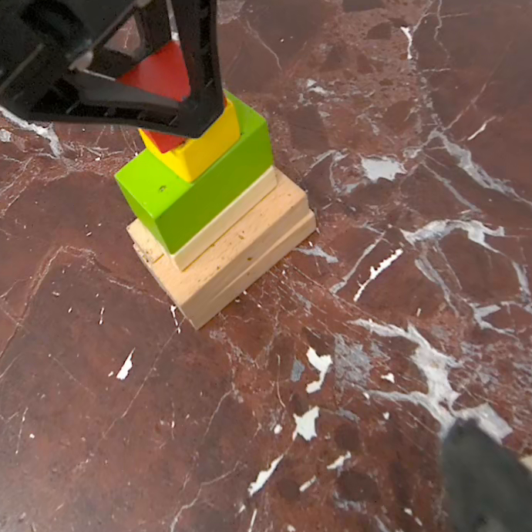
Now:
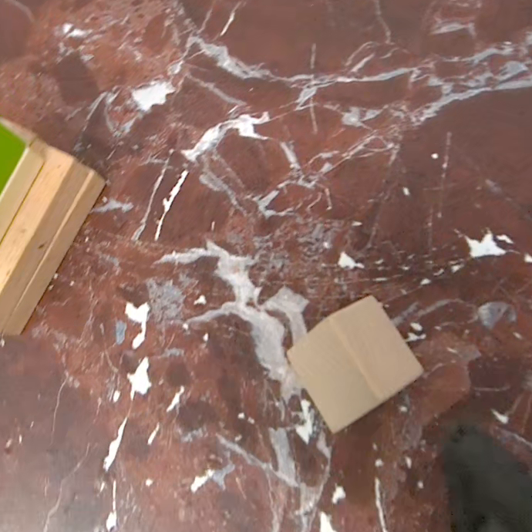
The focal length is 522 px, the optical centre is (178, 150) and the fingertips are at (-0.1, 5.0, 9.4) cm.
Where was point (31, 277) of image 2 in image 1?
[229, 283]
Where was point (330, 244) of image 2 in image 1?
out of view
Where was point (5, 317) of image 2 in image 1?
[197, 307]
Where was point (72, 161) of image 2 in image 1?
[301, 196]
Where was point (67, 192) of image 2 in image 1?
[287, 221]
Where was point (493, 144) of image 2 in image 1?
out of view
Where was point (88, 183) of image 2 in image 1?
[304, 221]
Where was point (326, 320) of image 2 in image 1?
[531, 458]
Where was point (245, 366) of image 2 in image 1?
[423, 463]
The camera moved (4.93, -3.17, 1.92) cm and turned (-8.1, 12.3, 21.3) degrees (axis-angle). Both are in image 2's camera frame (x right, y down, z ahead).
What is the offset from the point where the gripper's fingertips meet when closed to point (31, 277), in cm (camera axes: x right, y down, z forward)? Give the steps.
Match in image 1: (229, 283)
Lens distortion: small
Without the rotation = (229, 283) rotated by (8.1, -12.3, -21.3) degrees = (149, 201)
Shift in x = 149 - 31 = 118 px
Pixels from centre = 149 - 178 = -29 px
Depth = (focal length * move right - pixels from centre * move ahead) / shift = (522 * 4.93 - (-29) * 1.92) / 118 = (2573.46 - (-55.68)) / 118 = 2629.14 / 118 = 22.3 cm
Right of the camera ≈ -6.3 cm
Down from the camera ≈ 5.1 cm
Offset = (right, down, depth) - fingertips = (-6.3, 5.1, 22.3) - (-0.1, 5.0, 9.4) = (-6.2, 0.1, 12.9) cm
Would closing now pinch that exact spot? no
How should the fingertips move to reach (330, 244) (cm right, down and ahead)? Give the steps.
Match in image 1: out of view, so can't triangulate
Depth by eye ≈ 21.3 cm
Right of the camera ≈ 6.2 cm
Down from the camera ≈ 3.6 cm
Offset = (right, down, depth) - fingertips = (6.2, 3.6, 21.3) - (-0.1, 5.0, 9.4) = (6.3, -1.4, 11.9) cm
Would closing now pinch that exact spot? no
